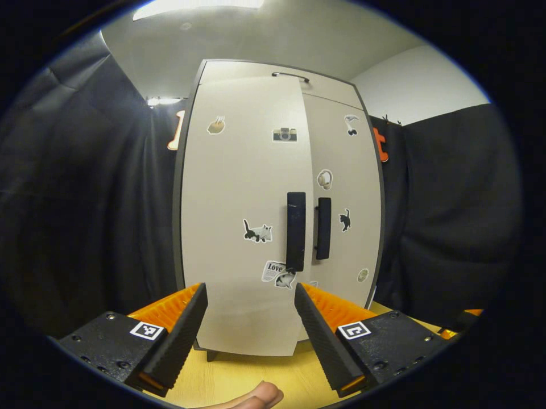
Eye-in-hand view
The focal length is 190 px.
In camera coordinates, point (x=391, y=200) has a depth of 1012 mm.
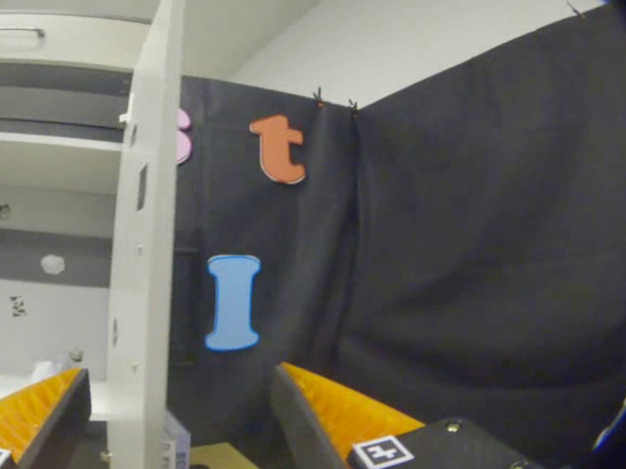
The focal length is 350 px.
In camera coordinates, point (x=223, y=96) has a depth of 1040 mm.
